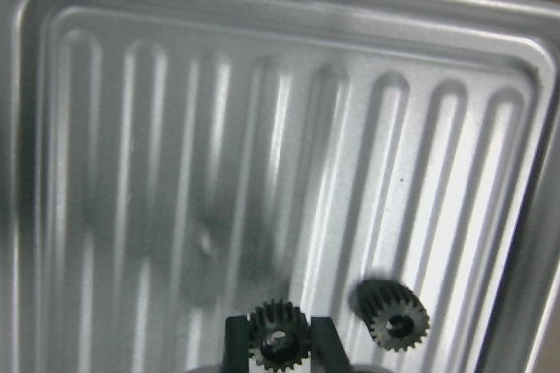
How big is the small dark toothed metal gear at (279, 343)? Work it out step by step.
Physical span ≈ 2.1 cm
Edge pixels: (279, 301), (279, 369)
Span in the image = 369 - 301 = 68 px
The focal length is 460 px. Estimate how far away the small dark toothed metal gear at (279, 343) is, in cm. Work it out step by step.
Depth = focal length · physical span / span in the image = 460 · 2.1 / 68 = 14.2 cm
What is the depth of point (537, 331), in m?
0.171
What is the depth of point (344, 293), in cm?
17.3
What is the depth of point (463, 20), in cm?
14.9
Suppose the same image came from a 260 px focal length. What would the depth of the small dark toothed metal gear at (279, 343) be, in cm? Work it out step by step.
Depth = focal length · physical span / span in the image = 260 · 2.1 / 68 = 8.0 cm
